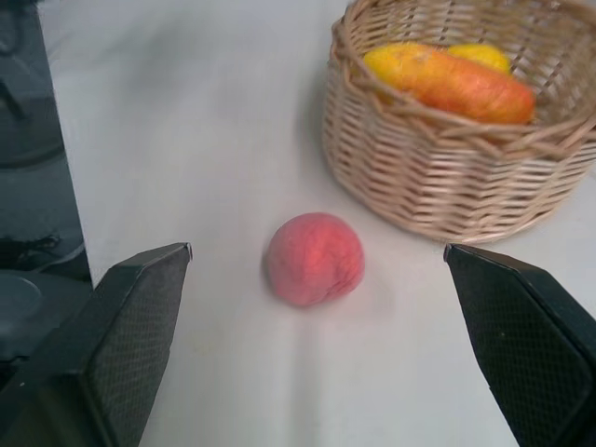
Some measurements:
closer one? the point at column 565, row 371 / the point at column 237, row 269
1) the point at column 565, row 371 2) the point at column 237, row 269
1
Which sits in front relative to the camera, the point at column 443, row 208 or the point at column 163, row 75?
1) the point at column 163, row 75 2) the point at column 443, row 208
2
how far away is the point at column 150, row 165 from the point at column 115, row 238
1) 0.074 metres 2) 0.141 metres
1
How far back from the lens is the point at column 182, row 247?
1) 0.152 metres 2) 0.099 metres
2
depth from camera for the point at column 115, row 238
1) 0.261 metres 2) 0.043 metres 3) 0.143 metres 4) 0.079 metres
1
